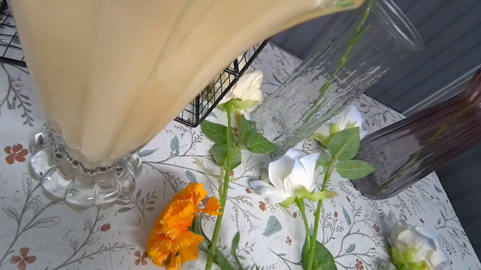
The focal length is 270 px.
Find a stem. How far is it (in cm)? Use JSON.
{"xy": [226, 172], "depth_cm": 28.9}
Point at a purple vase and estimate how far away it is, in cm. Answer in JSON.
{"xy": [407, 149], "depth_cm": 39.6}
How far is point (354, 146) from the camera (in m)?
0.40
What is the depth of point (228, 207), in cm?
29.9
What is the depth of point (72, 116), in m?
0.14
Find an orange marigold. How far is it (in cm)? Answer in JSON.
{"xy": [173, 242], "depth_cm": 21.0}
